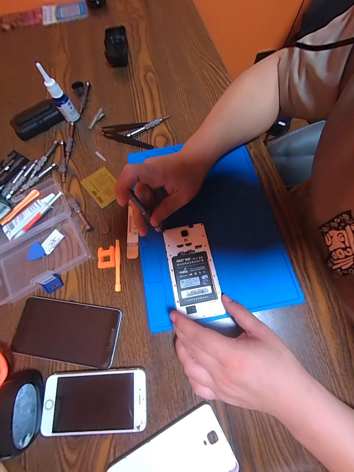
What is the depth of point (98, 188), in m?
0.316
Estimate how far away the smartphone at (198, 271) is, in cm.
26.3
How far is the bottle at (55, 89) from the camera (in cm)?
33.0
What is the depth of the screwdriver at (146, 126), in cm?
35.3
